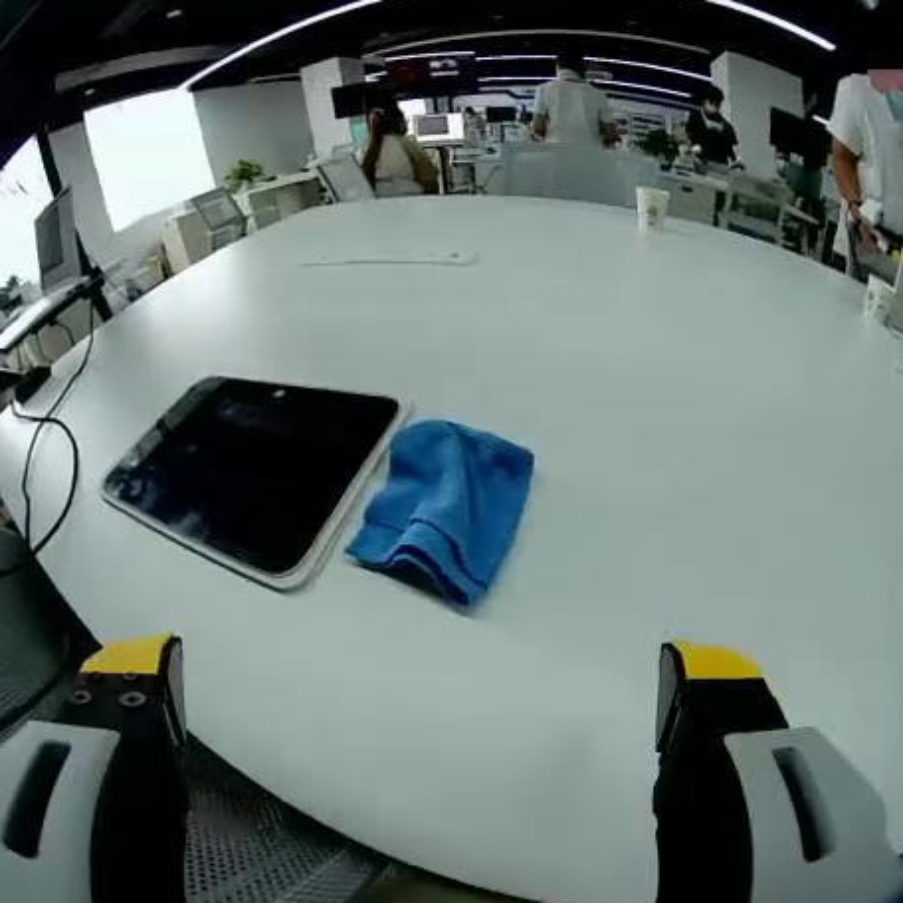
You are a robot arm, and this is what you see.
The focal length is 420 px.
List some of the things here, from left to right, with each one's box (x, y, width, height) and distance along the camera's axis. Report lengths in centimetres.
black tablet: [103, 376, 301, 212], 26.4 cm
gray mesh chair: [188, 188, 58, 63], 279.5 cm
green potted plant: [224, 158, 41, 36], 340.9 cm
gray mesh chair: [319, 152, 57, 50], 178.9 cm
blue cloth: [347, 420, 186, 186], 19.6 cm
computer monitor: [414, 115, 36, 22], 219.0 cm
gray mesh chair: [501, 141, 156, 67], 87.8 cm
white paper cup: [636, 186, 33, 46], 60.0 cm

